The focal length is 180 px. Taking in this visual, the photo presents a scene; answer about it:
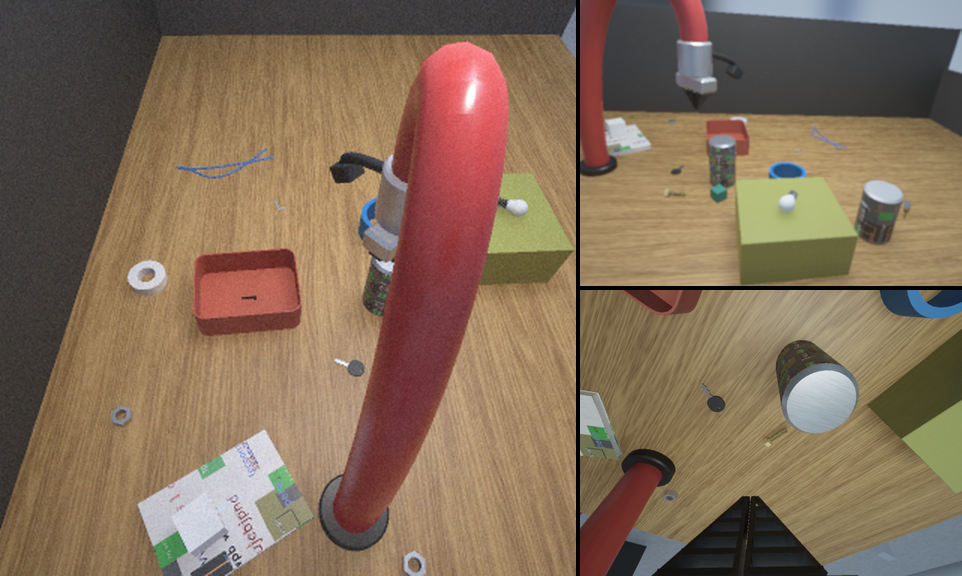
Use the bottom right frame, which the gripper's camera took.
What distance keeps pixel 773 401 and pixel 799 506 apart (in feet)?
1.00

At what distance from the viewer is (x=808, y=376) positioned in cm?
13.5

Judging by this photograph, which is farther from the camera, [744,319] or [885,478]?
[885,478]

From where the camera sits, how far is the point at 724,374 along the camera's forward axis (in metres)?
0.25

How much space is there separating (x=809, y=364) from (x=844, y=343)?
0.13 m

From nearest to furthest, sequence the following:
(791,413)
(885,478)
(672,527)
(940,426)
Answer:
(791,413) < (940,426) < (885,478) < (672,527)

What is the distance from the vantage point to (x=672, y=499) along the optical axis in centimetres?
40.6

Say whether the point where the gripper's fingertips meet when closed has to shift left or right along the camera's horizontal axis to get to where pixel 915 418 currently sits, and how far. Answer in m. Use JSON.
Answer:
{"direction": "right", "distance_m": 0.187}

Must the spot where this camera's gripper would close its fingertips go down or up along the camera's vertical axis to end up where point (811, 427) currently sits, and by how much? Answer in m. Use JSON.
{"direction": "up", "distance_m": 0.046}

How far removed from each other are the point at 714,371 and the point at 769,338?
8.8 centimetres

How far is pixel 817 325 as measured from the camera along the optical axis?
0.724 ft

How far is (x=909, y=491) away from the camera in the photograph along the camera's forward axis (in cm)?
42.7

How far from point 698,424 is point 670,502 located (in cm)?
25.6

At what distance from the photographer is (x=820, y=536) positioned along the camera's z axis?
0.56 m

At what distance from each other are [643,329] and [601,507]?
0.25 metres

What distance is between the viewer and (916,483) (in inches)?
16.13

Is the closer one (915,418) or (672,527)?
(915,418)

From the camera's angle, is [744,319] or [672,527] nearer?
[744,319]

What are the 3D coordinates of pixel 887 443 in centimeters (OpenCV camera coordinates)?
(22.1, 2.0, 33.6)

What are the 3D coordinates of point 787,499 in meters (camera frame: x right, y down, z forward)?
(0.042, 0.166, 0.437)

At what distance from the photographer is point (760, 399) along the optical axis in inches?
10.91

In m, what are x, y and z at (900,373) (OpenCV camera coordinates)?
(0.190, -0.087, 0.258)

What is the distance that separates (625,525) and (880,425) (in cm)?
42.9

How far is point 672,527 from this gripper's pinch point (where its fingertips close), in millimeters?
526

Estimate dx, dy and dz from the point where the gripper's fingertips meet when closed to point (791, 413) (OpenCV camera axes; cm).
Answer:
(3.0, -5.8, 4.3)

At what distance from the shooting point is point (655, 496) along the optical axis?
1.364 feet

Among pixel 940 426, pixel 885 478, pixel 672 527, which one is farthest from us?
pixel 672 527
